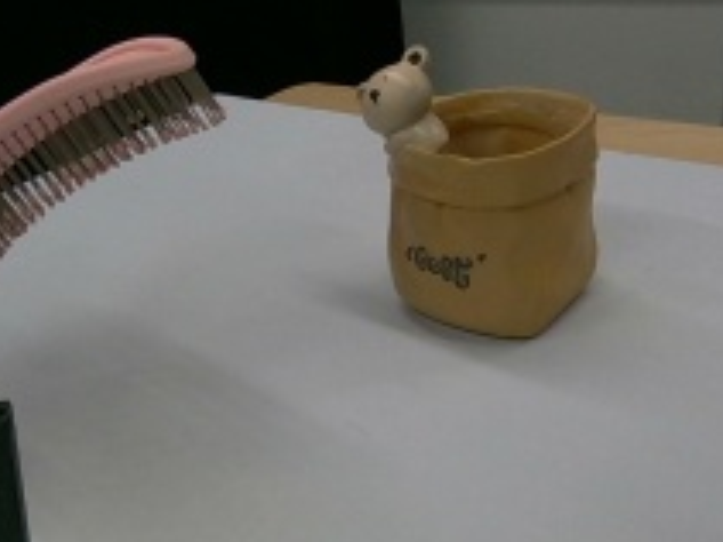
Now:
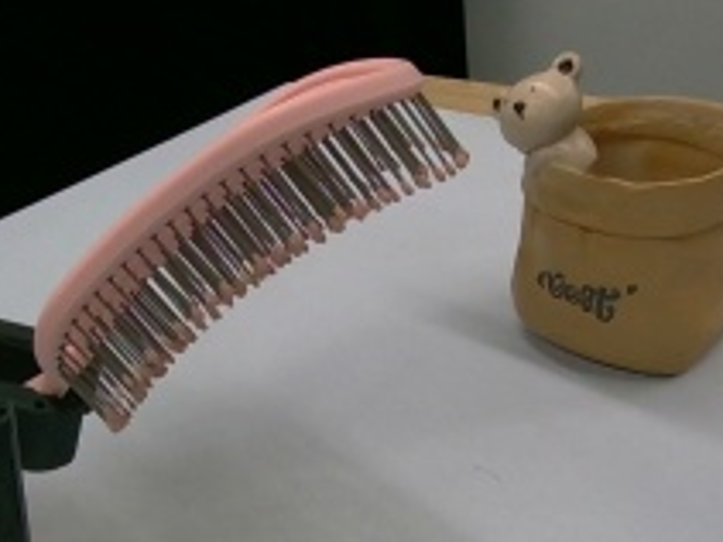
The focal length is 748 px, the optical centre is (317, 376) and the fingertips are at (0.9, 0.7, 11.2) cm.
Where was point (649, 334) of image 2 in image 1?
[501, 299]
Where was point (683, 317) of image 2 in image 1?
[529, 282]
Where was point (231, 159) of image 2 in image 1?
[44, 102]
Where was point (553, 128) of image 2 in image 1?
[405, 113]
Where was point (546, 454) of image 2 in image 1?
[409, 409]
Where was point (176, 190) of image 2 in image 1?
[6, 118]
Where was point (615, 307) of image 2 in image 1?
[469, 275]
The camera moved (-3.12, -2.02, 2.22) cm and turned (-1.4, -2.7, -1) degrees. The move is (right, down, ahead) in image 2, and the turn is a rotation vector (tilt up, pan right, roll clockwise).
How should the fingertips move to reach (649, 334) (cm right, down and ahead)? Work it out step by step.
In image 1: (501, 299)
Lens distortion: small
Corrected for the turn = (501, 299) rotated by (1.4, 2.7, 1) degrees = (541, 283)
Disparity in x = 541 − 649 = -108 px
Pixels from centre = 541 − 317 = 224 px
Depth = (focal length × move right − pixels from centre × move ahead) ÷ disparity = (748 × (-3.12) − 224 × 2.22) ÷ (-108) = (-2333.76 − 497.28) ÷ (-108) = -2831.04 ÷ (-108) = 26.2 cm
Right of the camera = (x − centre x) × depth ÷ focal length = (649 − 317) × 26.2 ÷ 748 = 11.6 cm
Down from the camera = (y − centre y) × depth ÷ focal length = (334 − 376) × 26.2 ÷ 748 = -1.5 cm
Offset = (right, down, depth) − fingertips = (11.6, -1.5, 26.2) − (0.9, 0.7, 11.2) = (10.7, -2.2, 15.0) cm
Between the fingers? no
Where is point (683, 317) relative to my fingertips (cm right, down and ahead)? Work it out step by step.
In image 1: (529, 282)
Lens distortion: small
Corrected for the turn = (529, 282) rotated by (1.4, 2.7, 1) degrees = (570, 266)
Disparity in x = 570 − 683 = -113 px
Pixels from centre = 570 − 317 = 253 px
Depth = (focal length × move right − pixels from centre × move ahead) ÷ disparity = (748 × (-3.12) − 253 × 2.22) ÷ (-113) = (-2333.76 − 561.66) ÷ (-113) = -2895.42 ÷ (-113) = 25.6 cm
Right of the camera = (x − centre x) × depth ÷ focal length = (683 − 317) × 25.6 ÷ 748 = 12.5 cm
Down from the camera = (y − centre y) × depth ÷ focal length = (317 − 376) × 25.6 ÷ 748 = -2.0 cm
Offset = (right, down, depth) − fingertips = (12.5, -2.0, 25.6) − (0.9, 0.7, 11.2) = (11.6, -2.7, 14.4) cm
Between the fingers? no
